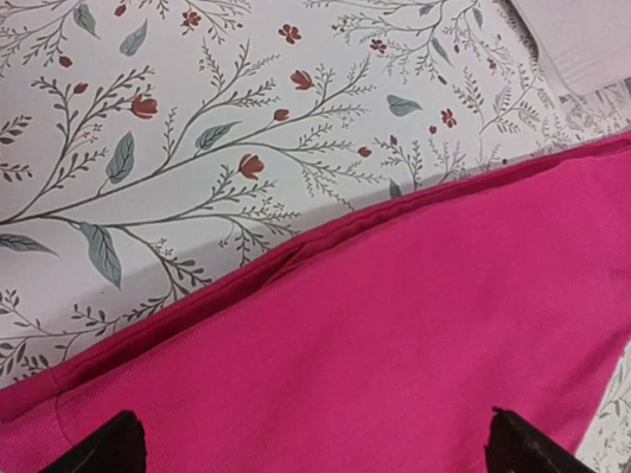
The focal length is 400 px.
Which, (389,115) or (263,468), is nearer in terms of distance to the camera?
(263,468)

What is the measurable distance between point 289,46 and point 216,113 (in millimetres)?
77

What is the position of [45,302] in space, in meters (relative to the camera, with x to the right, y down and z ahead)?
(-0.141, 0.035, 0.177)

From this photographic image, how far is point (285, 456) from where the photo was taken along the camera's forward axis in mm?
196

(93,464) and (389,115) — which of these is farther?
(389,115)

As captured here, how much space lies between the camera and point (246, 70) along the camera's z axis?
0.244 meters

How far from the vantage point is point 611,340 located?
13.34 inches

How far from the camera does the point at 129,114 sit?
21.1 cm

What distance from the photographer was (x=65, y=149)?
19.3cm

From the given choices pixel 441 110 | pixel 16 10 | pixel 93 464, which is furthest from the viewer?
pixel 441 110

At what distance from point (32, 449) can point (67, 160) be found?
0.492 ft

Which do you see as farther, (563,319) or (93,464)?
(563,319)

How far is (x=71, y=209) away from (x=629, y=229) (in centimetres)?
55.7

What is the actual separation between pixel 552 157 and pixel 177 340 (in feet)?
1.213

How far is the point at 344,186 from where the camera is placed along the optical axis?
25.7 cm

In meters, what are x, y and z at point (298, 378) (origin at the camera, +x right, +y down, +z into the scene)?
(-0.009, 0.077, 0.209)

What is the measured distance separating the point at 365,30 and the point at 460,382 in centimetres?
27.4

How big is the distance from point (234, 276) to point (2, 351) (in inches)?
5.35

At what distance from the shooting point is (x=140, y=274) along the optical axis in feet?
0.657

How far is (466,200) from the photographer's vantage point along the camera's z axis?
0.282 meters

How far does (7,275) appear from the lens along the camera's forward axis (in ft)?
0.560

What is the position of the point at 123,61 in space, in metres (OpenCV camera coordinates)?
(-0.118, -0.108, 0.214)

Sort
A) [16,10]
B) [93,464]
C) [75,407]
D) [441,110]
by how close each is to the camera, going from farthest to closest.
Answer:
[441,110], [16,10], [75,407], [93,464]
